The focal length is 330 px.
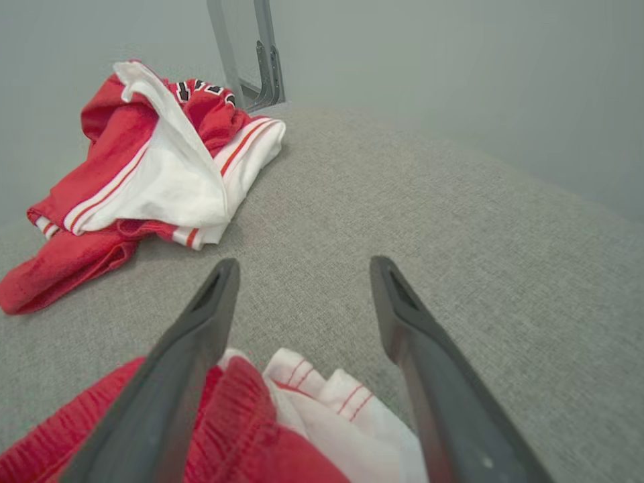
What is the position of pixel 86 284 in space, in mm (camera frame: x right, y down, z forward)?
(-155, 28, 204)

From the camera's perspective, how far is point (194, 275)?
0.652 ft

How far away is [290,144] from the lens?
0.998 ft

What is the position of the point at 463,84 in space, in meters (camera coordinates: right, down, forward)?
(0.232, -0.259, 0.560)

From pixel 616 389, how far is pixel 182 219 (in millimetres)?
224

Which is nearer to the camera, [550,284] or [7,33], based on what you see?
[550,284]

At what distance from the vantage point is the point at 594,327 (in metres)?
0.163

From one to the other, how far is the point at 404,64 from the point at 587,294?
1.896 ft

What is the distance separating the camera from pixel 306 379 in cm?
14.0

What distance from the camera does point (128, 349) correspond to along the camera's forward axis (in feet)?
0.554

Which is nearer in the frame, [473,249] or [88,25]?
[473,249]

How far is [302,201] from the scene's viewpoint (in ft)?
0.787

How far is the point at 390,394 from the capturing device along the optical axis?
0.474ft

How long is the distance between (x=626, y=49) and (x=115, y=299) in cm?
57.2

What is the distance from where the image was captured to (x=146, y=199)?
0.627 feet

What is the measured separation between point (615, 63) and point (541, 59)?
84 millimetres

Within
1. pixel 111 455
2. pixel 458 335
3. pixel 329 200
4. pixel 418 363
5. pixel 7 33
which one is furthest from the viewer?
pixel 7 33

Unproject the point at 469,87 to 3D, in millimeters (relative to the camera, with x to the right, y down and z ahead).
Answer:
(240, -250, 554)

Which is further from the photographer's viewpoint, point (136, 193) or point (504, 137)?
point (504, 137)

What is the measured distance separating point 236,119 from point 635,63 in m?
0.455

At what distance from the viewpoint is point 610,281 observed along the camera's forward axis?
0.597 feet

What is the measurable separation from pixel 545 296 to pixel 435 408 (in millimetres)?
143

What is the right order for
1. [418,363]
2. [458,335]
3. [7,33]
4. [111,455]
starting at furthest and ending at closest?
[7,33], [458,335], [418,363], [111,455]
